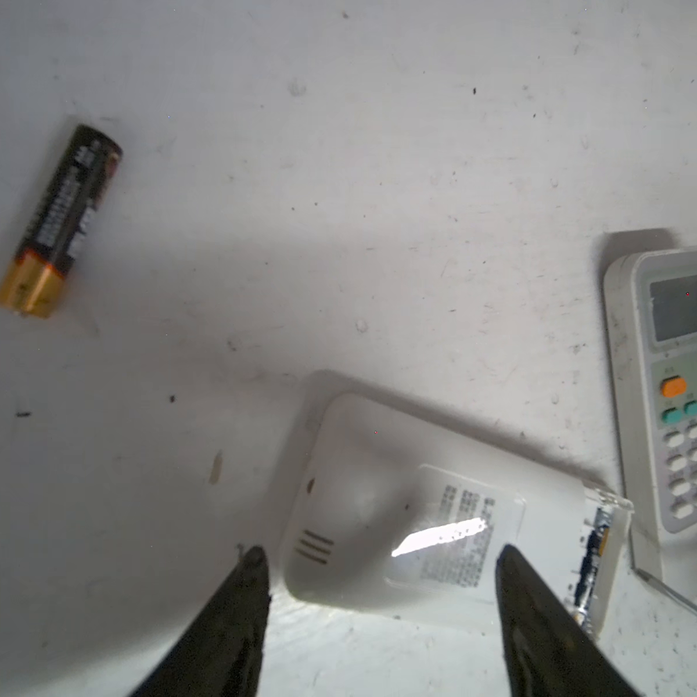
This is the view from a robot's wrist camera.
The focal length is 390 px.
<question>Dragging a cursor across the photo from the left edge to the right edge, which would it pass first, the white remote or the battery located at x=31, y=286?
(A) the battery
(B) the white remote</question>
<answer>A</answer>
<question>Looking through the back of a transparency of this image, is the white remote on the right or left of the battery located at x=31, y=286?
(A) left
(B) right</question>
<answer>A</answer>
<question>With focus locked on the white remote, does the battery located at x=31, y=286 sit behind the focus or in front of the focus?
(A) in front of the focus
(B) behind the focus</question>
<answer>A</answer>
